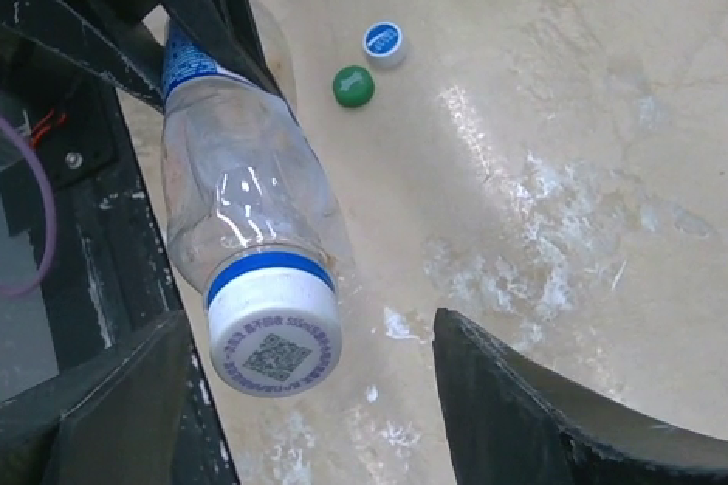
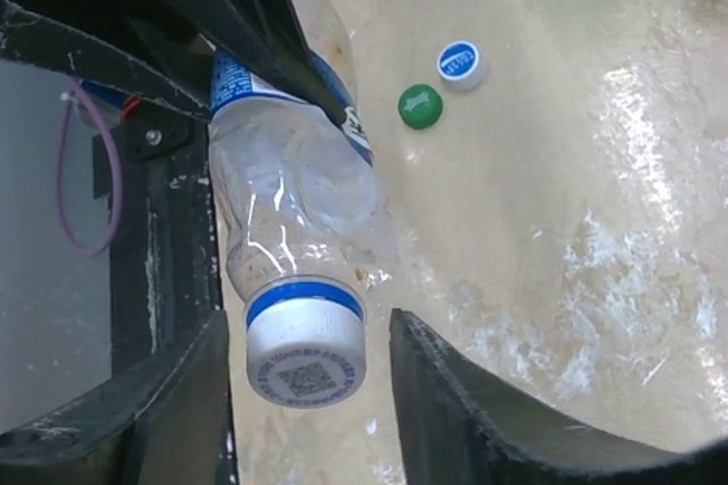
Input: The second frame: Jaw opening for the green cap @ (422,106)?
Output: approx. 3.0 cm
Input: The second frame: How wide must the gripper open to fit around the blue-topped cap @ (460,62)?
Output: approx. 2.9 cm
